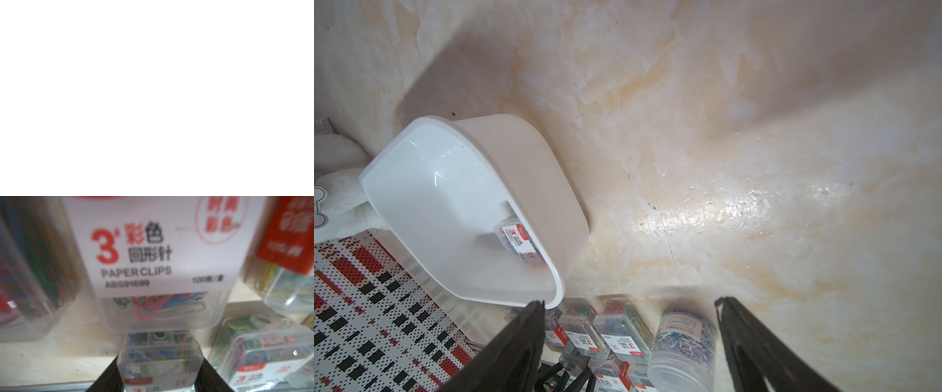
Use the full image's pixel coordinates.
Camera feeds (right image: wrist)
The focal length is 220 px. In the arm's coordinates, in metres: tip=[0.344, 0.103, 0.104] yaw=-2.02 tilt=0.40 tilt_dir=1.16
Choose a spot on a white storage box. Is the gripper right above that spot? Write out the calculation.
White storage box: pixel (449, 189)
Going straight down, the gripper lands at: (678, 206)
Offset right in the image ~ -0.296 m
Offset up in the image ~ -0.043 m, after correcting for the viewing angle (in raw pixels, the point is above the landing spot)
Image right, in the arm's axes = (cos(yaw), sin(yaw)) = (cos(-2.02), sin(-2.02)) = (-0.434, -0.901)
Image up, in the arm's axes = (-sin(yaw), cos(yaw)) = (0.901, -0.434)
Move = offset right * image right + offset up * image up = -0.296 * (-0.434, -0.901) + (-0.043) * (0.901, -0.434) = (0.090, 0.285) m
Goal = tip + move = (0.344, 0.103) + (0.090, 0.285) = (0.434, 0.388) m
Length of the move = sqrt(0.090**2 + 0.285**2) = 0.299 m
Lined up (within 0.02 m)? 0.299 >= 0.02, so no
